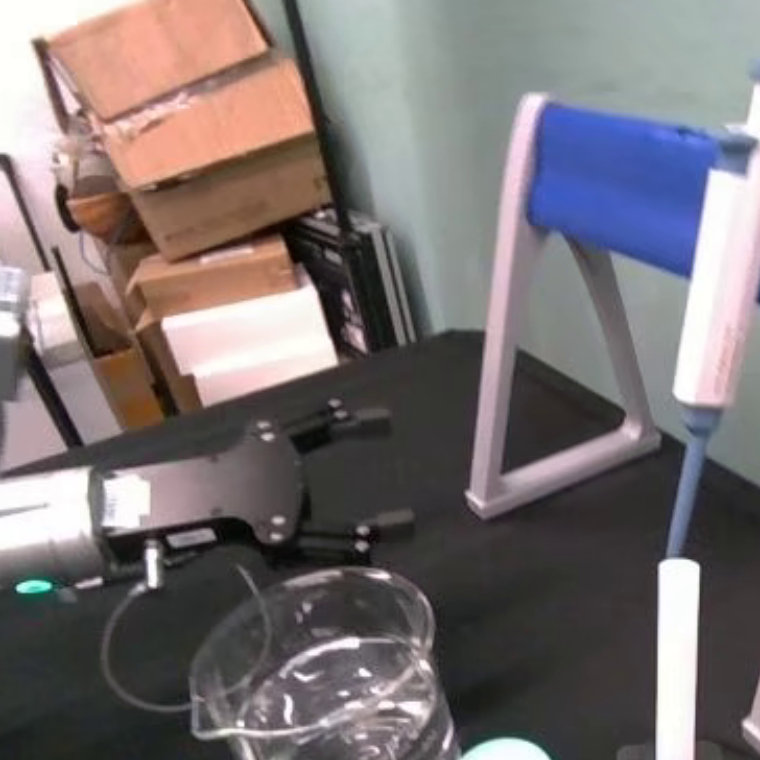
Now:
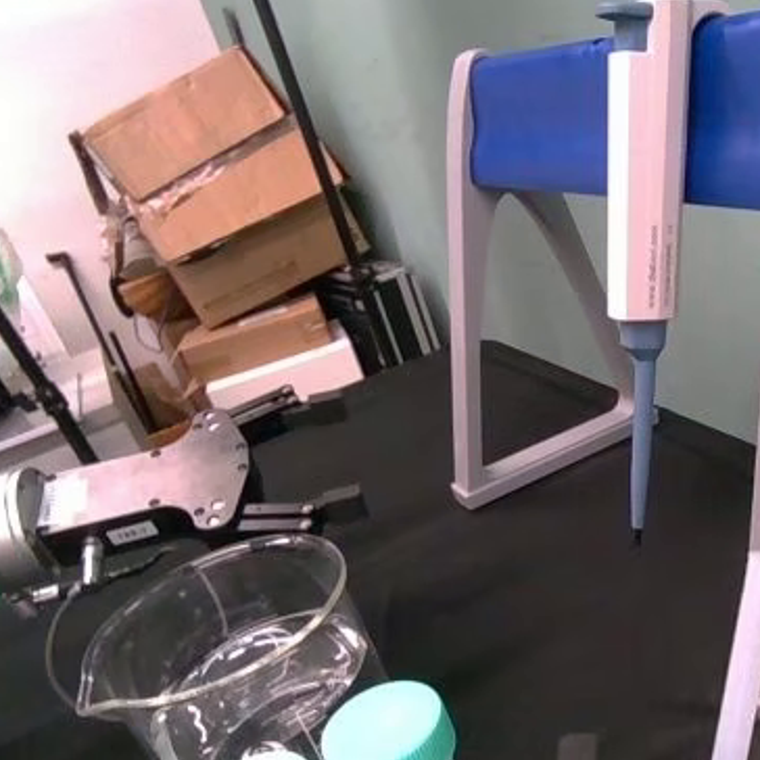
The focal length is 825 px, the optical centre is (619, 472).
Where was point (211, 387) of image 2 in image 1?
[168, 323]
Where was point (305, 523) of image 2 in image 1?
[361, 544]
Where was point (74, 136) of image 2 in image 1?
[38, 42]
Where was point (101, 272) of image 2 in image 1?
[45, 181]
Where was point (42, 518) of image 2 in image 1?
[107, 518]
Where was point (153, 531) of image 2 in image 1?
[211, 537]
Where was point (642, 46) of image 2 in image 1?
[743, 174]
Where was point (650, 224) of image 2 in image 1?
[727, 325]
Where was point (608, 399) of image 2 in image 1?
[613, 417]
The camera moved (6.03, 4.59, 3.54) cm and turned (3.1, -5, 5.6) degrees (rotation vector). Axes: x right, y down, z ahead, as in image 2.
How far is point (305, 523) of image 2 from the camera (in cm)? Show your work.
In image 1: (361, 544)
Lens distortion: small
Without the rotation = (361, 544) rotated by (-3.1, 5, -5.6) degrees = (447, 608)
Shift in x = 447 - 305 = 142 px
Pixels from centre = 447 - 619 = -172 px
Depth = (focal length * move right - pixels from centre * move ahead) / shift = (825 * 6.03 - (-172) * 3.54) / 142 = (4974.75 - (-608.88)) / 142 = 5583.63 / 142 = 39.3 cm
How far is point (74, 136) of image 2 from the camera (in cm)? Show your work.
In image 1: (38, 42)
Lens distortion: too large to triangulate
Depth ~ 147.8 cm
